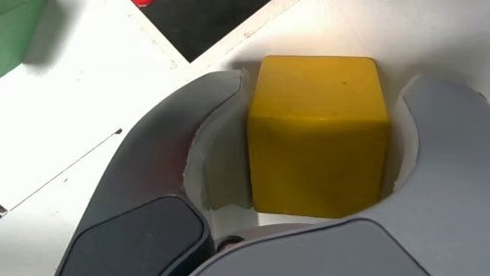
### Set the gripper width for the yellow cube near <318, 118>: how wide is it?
Around 0.039 metres.

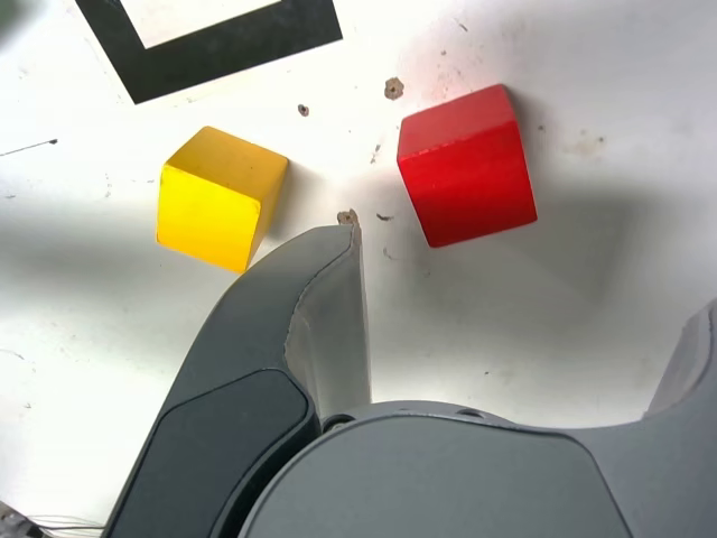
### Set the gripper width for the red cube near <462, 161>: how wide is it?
Around 0.039 metres.

